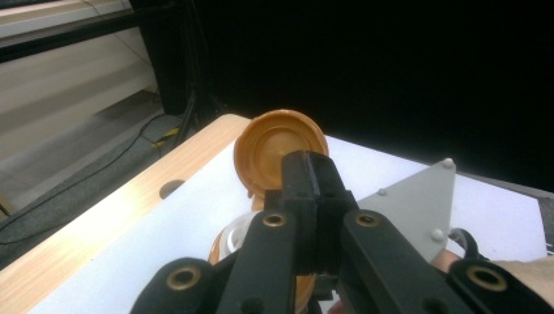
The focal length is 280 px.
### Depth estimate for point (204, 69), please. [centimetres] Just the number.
141.5

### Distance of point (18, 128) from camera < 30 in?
Nope

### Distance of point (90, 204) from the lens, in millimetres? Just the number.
1311

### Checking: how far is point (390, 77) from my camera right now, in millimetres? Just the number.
872

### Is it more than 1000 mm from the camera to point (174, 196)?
Nope

